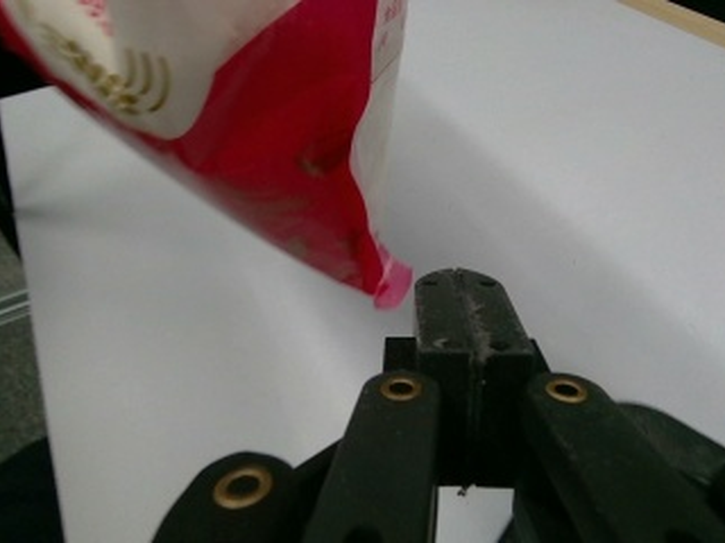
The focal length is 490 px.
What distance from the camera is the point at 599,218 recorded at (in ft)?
0.85

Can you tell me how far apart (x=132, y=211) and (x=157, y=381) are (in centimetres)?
11.7

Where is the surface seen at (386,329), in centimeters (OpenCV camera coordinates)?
(1.1, 2.6, 22.3)

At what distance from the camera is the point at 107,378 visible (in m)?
0.22

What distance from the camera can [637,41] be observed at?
0.39 meters

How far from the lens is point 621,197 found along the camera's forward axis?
26.8 centimetres

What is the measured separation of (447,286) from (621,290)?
160 millimetres

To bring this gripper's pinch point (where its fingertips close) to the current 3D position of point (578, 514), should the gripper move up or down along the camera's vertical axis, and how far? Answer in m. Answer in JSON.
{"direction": "down", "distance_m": 0.019}

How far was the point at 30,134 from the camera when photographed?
0.35 m

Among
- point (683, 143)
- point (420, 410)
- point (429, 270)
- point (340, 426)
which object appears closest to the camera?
point (420, 410)

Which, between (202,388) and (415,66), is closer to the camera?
(202,388)

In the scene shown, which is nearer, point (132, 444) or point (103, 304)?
point (132, 444)

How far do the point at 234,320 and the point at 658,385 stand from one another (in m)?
0.19

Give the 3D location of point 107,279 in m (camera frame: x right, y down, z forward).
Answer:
(-0.127, 0.004, 0.259)

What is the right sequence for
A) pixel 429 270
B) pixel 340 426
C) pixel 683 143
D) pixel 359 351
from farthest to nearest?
pixel 683 143 > pixel 429 270 > pixel 359 351 > pixel 340 426

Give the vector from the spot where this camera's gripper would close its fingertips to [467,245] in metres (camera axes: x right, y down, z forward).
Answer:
(0.037, -0.020, 0.142)

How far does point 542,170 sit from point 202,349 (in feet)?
0.70

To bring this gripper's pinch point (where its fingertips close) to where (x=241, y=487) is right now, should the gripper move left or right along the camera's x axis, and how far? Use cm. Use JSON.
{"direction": "left", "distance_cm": 3.2}

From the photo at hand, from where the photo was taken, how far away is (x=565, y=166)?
28.9 centimetres

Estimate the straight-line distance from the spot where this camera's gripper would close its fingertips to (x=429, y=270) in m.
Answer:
0.13

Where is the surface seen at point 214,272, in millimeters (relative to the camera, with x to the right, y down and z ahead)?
(-74, 1, 255)

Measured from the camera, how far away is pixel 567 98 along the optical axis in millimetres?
336

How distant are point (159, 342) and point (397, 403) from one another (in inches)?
7.49

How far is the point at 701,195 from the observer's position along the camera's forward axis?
0.26 meters

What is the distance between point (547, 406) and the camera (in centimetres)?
6.3

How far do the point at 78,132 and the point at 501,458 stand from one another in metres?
0.37
